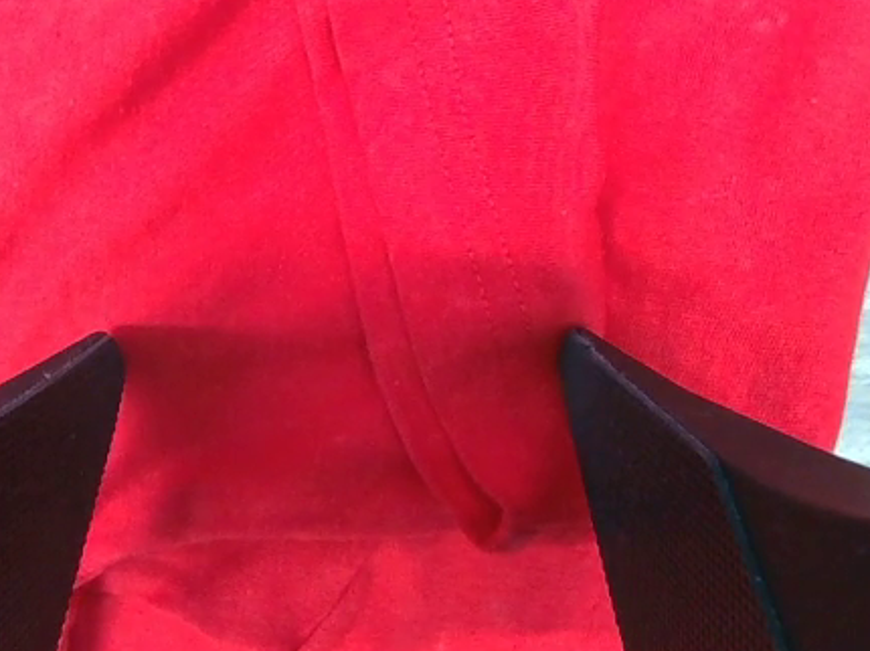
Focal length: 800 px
After going 2 inches forward, am I still short of the cloth @ [120, 59]?
Answer:
no
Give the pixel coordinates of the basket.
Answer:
not in the image
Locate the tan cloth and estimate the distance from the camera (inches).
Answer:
can't see any tan cloth
